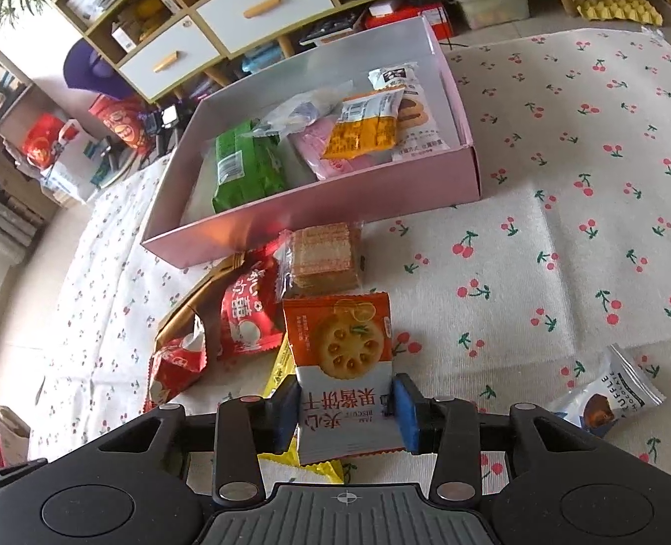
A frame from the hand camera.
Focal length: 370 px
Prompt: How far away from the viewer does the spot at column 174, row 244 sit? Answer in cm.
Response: 26.8 cm

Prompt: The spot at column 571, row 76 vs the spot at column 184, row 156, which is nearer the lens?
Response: The spot at column 571, row 76

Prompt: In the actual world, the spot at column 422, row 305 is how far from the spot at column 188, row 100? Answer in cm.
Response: 133.0 cm

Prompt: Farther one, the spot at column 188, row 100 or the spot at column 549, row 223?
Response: The spot at column 188, row 100

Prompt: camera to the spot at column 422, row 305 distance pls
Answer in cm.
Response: 19.6 cm

